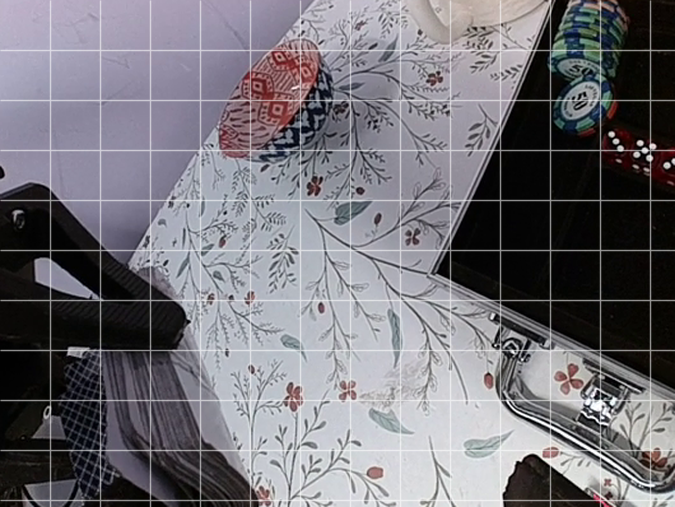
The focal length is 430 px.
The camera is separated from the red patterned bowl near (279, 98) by 39.0 centimeters.
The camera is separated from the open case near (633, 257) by 17.3 centimeters.
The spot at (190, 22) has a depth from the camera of 47.7 centimeters.
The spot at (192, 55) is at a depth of 50.4 centimeters.
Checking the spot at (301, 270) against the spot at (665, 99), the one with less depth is the spot at (665, 99).
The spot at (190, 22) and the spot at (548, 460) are 57.1 centimeters apart.
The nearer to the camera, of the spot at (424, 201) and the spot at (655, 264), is the spot at (655, 264).
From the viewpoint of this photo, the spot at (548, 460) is 17.2 centimeters away.
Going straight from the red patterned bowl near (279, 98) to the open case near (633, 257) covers 32.6 centimeters.
